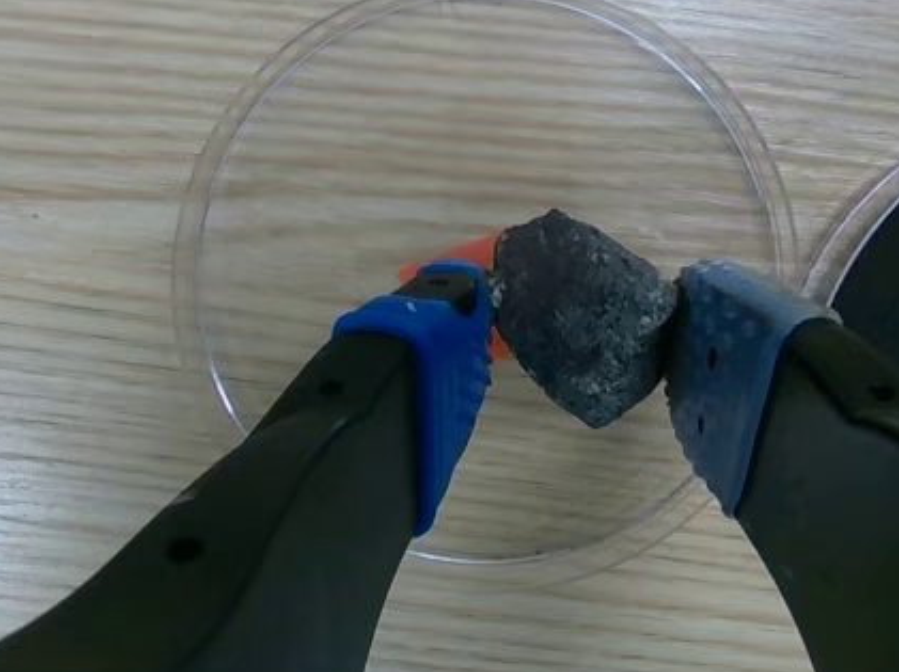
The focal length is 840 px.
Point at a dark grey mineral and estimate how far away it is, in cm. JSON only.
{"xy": [584, 308], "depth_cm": 13.7}
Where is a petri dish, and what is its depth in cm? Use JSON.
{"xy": [443, 112], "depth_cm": 13.4}
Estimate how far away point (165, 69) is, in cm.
13.2
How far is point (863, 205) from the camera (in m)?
0.14
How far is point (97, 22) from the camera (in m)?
0.13
